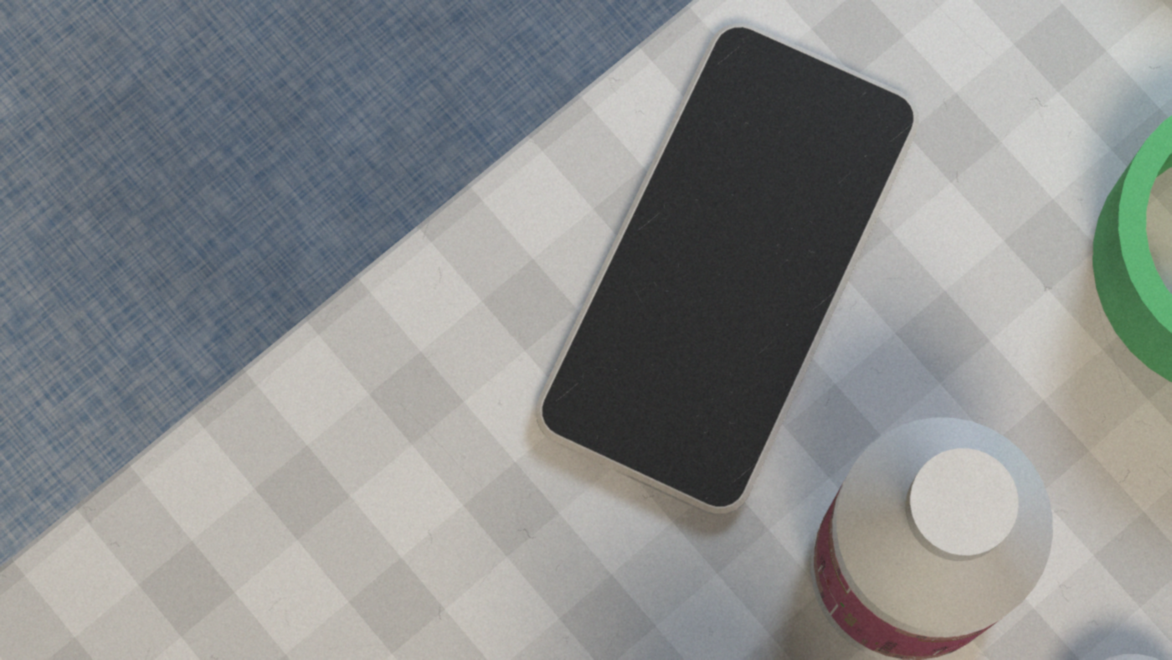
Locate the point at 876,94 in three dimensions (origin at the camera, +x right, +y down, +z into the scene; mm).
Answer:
(98, -80, 937)

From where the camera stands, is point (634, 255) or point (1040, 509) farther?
point (634, 255)

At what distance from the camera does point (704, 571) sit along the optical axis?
91.2 cm

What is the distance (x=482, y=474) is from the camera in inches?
36.19

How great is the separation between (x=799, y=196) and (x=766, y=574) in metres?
0.13

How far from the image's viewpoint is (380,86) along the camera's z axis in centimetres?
180.8

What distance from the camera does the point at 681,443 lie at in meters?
0.91

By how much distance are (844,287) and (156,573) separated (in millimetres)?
247

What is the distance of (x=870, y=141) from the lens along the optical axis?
3.064 feet

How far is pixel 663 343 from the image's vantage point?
0.92 m

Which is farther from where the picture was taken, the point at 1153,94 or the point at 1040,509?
the point at 1153,94

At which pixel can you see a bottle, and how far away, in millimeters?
(931, 539), 766 millimeters

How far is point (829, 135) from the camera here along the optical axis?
3.065 ft

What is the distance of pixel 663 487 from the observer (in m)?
0.91

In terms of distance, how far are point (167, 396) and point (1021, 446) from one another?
0.94 meters

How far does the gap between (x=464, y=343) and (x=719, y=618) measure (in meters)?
0.12

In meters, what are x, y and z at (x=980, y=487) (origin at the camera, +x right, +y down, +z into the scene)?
(0.110, 0.044, 0.769)
